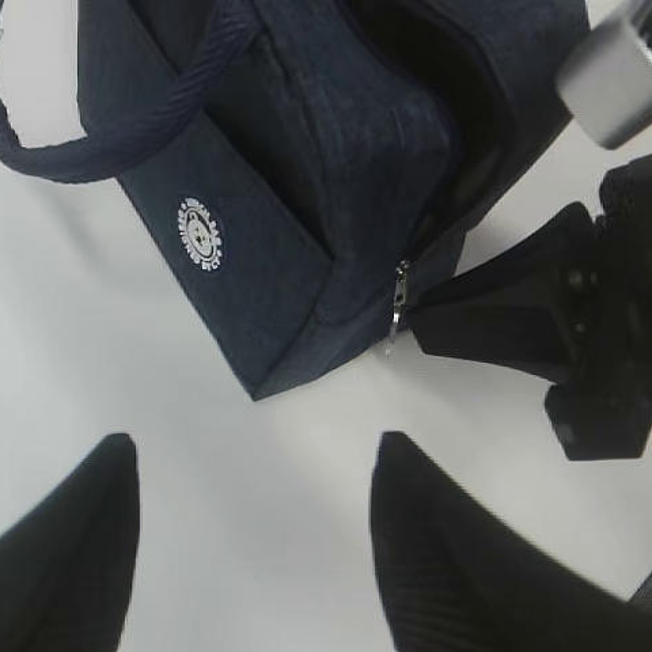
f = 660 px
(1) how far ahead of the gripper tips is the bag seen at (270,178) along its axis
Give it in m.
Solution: About 0.110 m.
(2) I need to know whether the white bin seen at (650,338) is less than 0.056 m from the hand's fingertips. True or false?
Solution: I can't see the white bin here.
